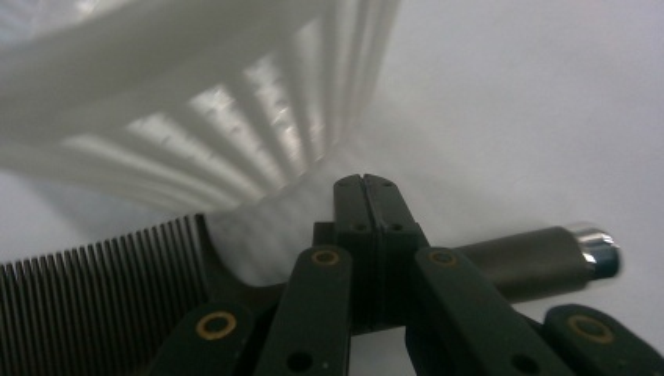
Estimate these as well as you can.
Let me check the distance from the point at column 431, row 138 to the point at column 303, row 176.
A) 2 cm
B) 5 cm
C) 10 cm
B) 5 cm
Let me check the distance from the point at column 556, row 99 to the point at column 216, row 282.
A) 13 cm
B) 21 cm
A) 13 cm
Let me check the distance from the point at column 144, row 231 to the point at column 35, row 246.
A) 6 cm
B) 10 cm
A) 6 cm
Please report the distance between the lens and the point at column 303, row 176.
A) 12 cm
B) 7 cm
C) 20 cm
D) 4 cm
A) 12 cm
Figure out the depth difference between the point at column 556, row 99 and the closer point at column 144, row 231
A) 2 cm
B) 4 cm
A) 2 cm
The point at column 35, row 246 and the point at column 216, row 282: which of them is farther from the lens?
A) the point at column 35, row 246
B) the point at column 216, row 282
A) the point at column 35, row 246
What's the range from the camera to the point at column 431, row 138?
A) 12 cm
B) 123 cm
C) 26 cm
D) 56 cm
A) 12 cm
